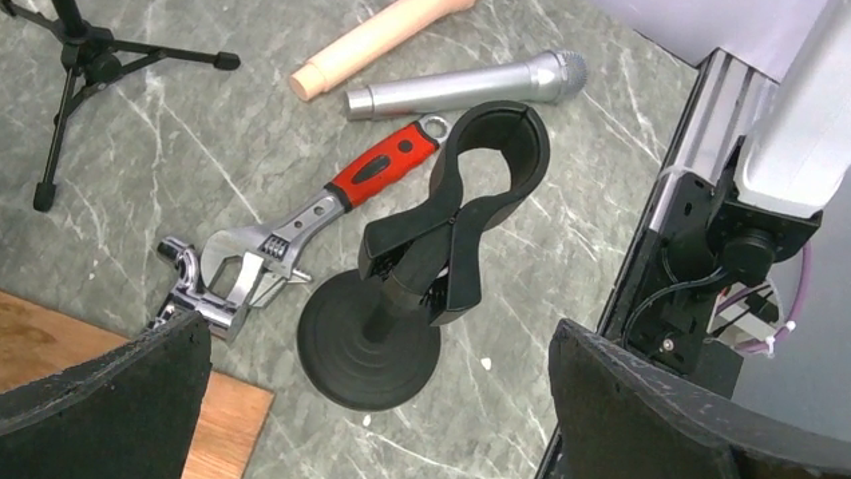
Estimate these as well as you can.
Do you need to move left to be aligned with the red-handled wrench located at (297, 217)? yes
How far ahead of the fingertips, in the direction they point, is the red-handled wrench located at (297, 217)? [m] Leave out the unit. 0.236
